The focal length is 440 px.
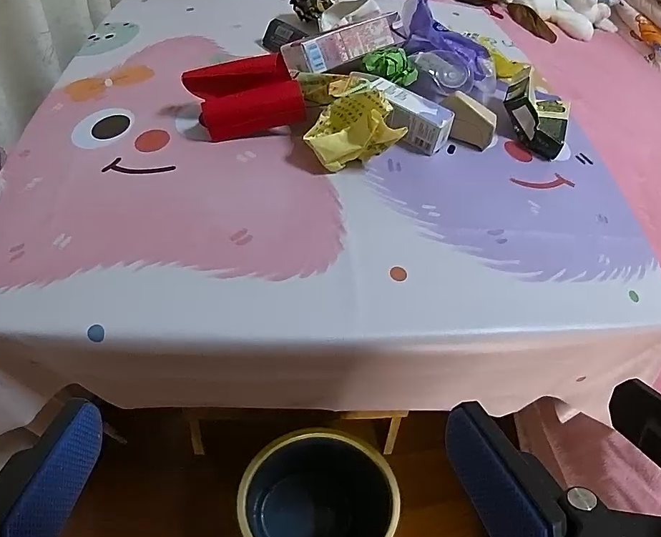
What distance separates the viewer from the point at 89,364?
29.4 centimetres

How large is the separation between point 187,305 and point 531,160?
0.380 m

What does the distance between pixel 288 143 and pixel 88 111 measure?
9.24 inches

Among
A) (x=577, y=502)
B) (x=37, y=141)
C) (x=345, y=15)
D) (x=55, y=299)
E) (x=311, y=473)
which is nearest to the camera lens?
(x=577, y=502)

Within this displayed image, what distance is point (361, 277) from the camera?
1.053 feet

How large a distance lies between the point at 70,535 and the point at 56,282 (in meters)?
0.714

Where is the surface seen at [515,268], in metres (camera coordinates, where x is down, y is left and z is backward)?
(-0.001, -0.153, -0.345)

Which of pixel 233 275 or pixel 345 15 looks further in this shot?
pixel 345 15

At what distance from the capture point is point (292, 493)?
76.3 cm

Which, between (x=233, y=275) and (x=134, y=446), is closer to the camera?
(x=233, y=275)

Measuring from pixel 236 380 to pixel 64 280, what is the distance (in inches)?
5.94

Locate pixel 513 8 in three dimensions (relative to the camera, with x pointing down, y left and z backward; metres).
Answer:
(-0.827, -0.615, -1.165)

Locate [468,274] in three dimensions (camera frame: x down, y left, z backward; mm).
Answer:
(4, -108, -334)

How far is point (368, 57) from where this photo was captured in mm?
467

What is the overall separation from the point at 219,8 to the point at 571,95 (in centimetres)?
73.2

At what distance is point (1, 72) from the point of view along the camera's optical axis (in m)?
0.466

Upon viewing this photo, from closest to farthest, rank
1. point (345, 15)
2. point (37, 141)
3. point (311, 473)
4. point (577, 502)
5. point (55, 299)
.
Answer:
point (577, 502) < point (55, 299) < point (37, 141) < point (345, 15) < point (311, 473)

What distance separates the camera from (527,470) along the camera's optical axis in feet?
0.305

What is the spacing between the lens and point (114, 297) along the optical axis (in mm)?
283

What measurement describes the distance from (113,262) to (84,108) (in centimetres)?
24.9

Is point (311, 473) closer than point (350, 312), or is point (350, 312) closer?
point (350, 312)

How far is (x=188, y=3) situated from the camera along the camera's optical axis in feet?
2.066

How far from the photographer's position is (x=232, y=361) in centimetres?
29.7
